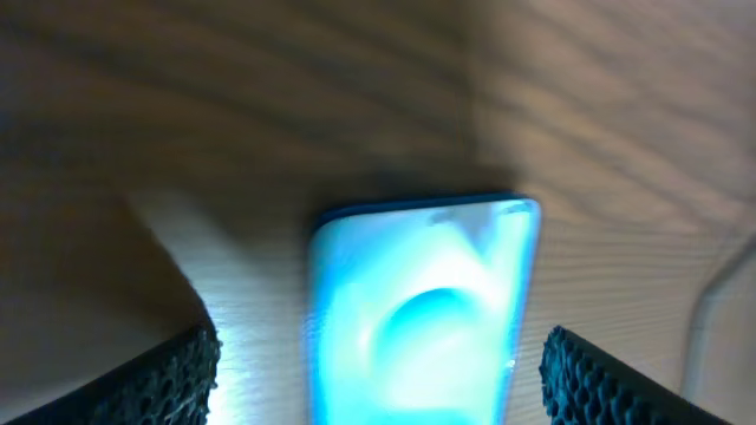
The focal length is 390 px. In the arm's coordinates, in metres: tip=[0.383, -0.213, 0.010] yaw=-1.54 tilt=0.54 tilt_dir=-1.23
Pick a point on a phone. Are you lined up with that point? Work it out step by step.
Phone: pixel (421, 263)
Going straight down, the gripper lands at: (356, 324)
Gap right in the picture ≈ 0.019 m
Gap up in the picture ≈ 0.014 m
Picture right, in the arm's axes = (cos(yaw), sin(yaw)) = (cos(-1.54), sin(-1.54)) = (0.031, -1.000)
Picture up, in the arm's axes = (-sin(yaw), cos(yaw)) = (1.000, 0.031)
Move = gap right · picture right + gap up · picture up = 0.019 · (0.031, -1.000) + 0.014 · (1.000, 0.031) = (0.015, -0.019) m
Target = tip + move = (0.383, -0.213) + (0.015, -0.019) = (0.398, -0.232) m
Length of the move = √(0.015² + (-0.019)²) = 0.024 m
Lined up (within 0.02 m)? 0.024 ≥ 0.02, so no
